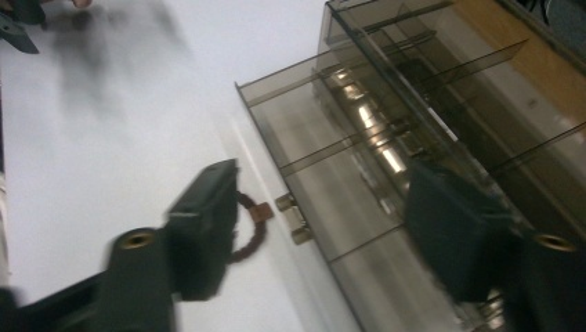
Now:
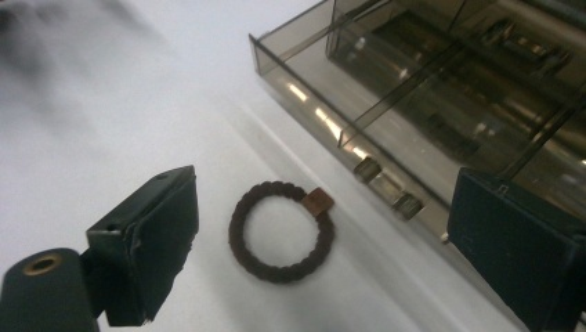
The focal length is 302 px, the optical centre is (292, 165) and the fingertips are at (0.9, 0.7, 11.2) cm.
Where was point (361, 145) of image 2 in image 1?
[289, 183]
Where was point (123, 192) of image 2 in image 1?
[133, 172]
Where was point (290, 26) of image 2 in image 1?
[268, 79]
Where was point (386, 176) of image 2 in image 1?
[295, 210]
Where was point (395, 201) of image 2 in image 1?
[295, 228]
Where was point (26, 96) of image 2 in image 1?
[87, 84]
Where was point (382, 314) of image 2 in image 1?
[276, 302]
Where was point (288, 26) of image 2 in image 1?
[266, 79]
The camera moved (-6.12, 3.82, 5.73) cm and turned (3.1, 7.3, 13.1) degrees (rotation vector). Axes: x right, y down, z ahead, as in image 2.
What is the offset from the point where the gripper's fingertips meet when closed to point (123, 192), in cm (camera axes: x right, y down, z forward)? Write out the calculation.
Match in image 1: (133, 172)
Lens distortion: small
Without the rotation = (133, 172) rotated by (-3.1, -7.3, -13.1) degrees = (88, 233)
Shift in y = 233 - 192 = 41 px
Pixels from centre = 233 - 165 = 68 px
Depth = (focal length * move down - pixels from centre * move ahead) / shift = (302 * 3.82 - 68 * 5.73) / 41 = (1153.64 - 389.64) / 41 = 764 / 41 = 18.6 cm
Right of the camera = (x - centre x) * depth / focal length = (123 - 292) * 18.6 / 302 = -10.4 cm
Down from the camera = (y - centre y) * depth / focal length = (192 - 165) * 18.6 / 302 = 1.7 cm
Offset = (right, down, depth) - fingertips = (-10.4, 1.7, 18.6) - (0.9, 0.7, 11.2) = (-11.3, 1.0, 7.4) cm
Between the fingers? no
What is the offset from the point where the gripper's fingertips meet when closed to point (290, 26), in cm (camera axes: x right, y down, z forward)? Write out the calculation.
Match in image 1: (268, 79)
Lens distortion: small
Without the rotation = (268, 79) rotated by (-3.1, -7.3, -13.1) degrees = (212, 107)
Shift in y = 107 - 26 = 81 px
Pixels from centre = 107 - 165 = -58 px
Depth = (focal length * move down - pixels from centre * move ahead) / shift = (302 * 3.82 - (-58) * 5.73) / 81 = (1153.64 - (-332.34)) / 81 = 1485.98 / 81 = 18.3 cm
Right of the camera = (x - centre x) * depth / focal length = (290 - 292) * 18.3 / 302 = -0.1 cm
Down from the camera = (y - centre y) * depth / focal length = (26 - 165) * 18.3 / 302 = -8.4 cm
Offset = (right, down, depth) - fingertips = (-0.1, -8.4, 18.3) - (0.9, 0.7, 11.2) = (-1.0, -9.1, 7.1) cm
Between the fingers? no
